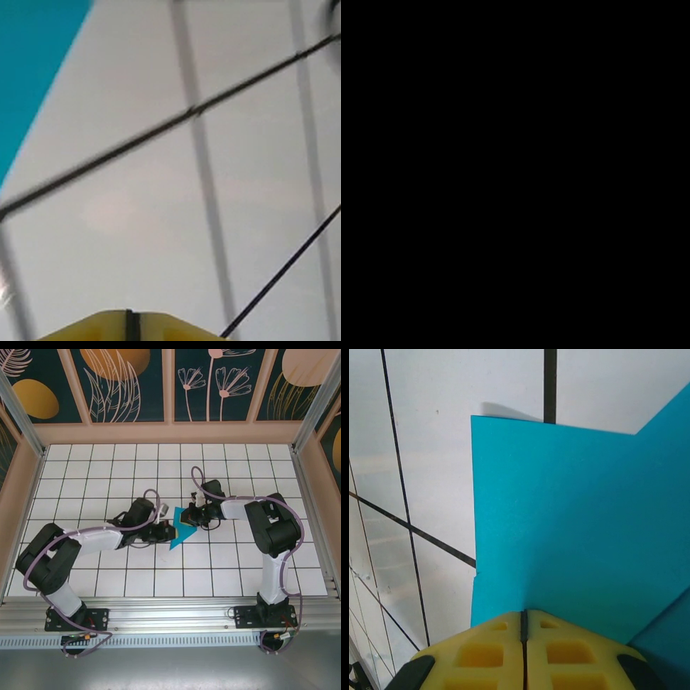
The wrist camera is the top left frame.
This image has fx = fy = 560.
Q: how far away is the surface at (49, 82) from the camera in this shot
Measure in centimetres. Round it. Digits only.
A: 16
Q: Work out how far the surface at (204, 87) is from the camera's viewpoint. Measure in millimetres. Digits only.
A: 226
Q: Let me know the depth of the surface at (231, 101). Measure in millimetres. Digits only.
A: 242
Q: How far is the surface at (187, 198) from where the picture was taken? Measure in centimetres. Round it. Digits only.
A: 22
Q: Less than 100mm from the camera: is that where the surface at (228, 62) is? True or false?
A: False
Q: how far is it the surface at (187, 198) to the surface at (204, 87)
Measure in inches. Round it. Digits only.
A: 2
